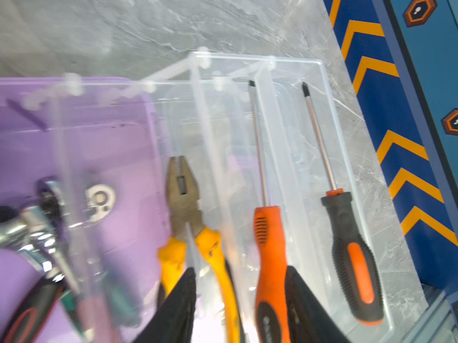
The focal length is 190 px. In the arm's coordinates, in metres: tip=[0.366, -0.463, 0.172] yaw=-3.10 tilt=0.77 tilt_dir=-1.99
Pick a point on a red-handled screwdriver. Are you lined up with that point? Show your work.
Red-handled screwdriver: pixel (272, 263)
Spot straight below the gripper: (208, 255)
Offset right in the image ≈ 0.034 m
Offset up in the image ≈ -0.001 m
Image right, in the arm's axes = (cos(yaw), sin(yaw)) = (cos(-3.10), sin(-3.10)) = (-0.999, -0.042)
Image up, in the arm's axes = (-sin(yaw), cos(yaw)) = (0.042, -0.999)
Move = offset right × image right + offset up × image up = 0.034 × (-0.999, -0.042) + (-0.001) × (0.042, -0.999) = (-0.034, 0.000) m
Goal = tip + move = (0.366, -0.463) + (-0.034, 0.000) = (0.332, -0.463) m
Distance to move = √((-0.034)² + 0.000²) = 0.034 m
Lined up (within 0.02 m)? 0.034 ≥ 0.02, so no
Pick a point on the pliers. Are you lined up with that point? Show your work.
Pliers: pixel (183, 196)
Spot straight below the gripper: (208, 255)
Offset right in the image ≈ -0.020 m
Offset up in the image ≈ 0.041 m
Image right, in the arm's axes = (cos(yaw), sin(yaw)) = (cos(-3.10), sin(-3.10)) = (-0.999, -0.042)
Image up, in the arm's axes = (-sin(yaw), cos(yaw)) = (0.042, -0.999)
Move = offset right × image right + offset up × image up = -0.020 × (-0.999, -0.042) + 0.041 × (0.042, -0.999) = (0.022, -0.040) m
Goal = tip + move = (0.366, -0.463) + (0.022, -0.040) = (0.388, -0.503) m
Distance to move = √(0.022² + (-0.040)²) = 0.046 m
Lined up (within 0.02 m)? 0.046 ≥ 0.02, so no
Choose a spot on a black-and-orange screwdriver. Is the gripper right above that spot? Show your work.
Black-and-orange screwdriver: pixel (351, 252)
Spot straight below the gripper: (208, 255)
Offset right in the image ≈ 0.104 m
Offset up in the image ≈ 0.001 m
Image right, in the arm's axes = (cos(yaw), sin(yaw)) = (cos(-3.10), sin(-3.10)) = (-0.999, -0.042)
Image up, in the arm's axes = (-sin(yaw), cos(yaw)) = (0.042, -0.999)
Move = offset right × image right + offset up × image up = 0.104 × (-0.999, -0.042) + 0.001 × (0.042, -0.999) = (-0.104, -0.005) m
Goal = tip + move = (0.366, -0.463) + (-0.104, -0.005) = (0.262, -0.468) m
Distance to move = √((-0.104)² + (-0.005)²) = 0.104 m
Lined up (within 0.02 m)? 0.104 ≥ 0.02, so no
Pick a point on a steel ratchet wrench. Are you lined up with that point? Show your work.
Steel ratchet wrench: pixel (40, 226)
Spot straight below the gripper: (208, 255)
Offset right in the image ≈ -0.122 m
Offset up in the image ≈ 0.019 m
Image right, in the arm's axes = (cos(yaw), sin(yaw)) = (cos(-3.10), sin(-3.10)) = (-0.999, -0.042)
Image up, in the arm's axes = (-sin(yaw), cos(yaw)) = (0.042, -0.999)
Move = offset right × image right + offset up × image up = -0.122 × (-0.999, -0.042) + 0.019 × (0.042, -0.999) = (0.123, -0.014) m
Goal = tip + move = (0.366, -0.463) + (0.123, -0.014) = (0.489, -0.477) m
Distance to move = √(0.123² + (-0.014)²) = 0.124 m
Lined up (within 0.02 m)? 0.124 ≥ 0.02, so no
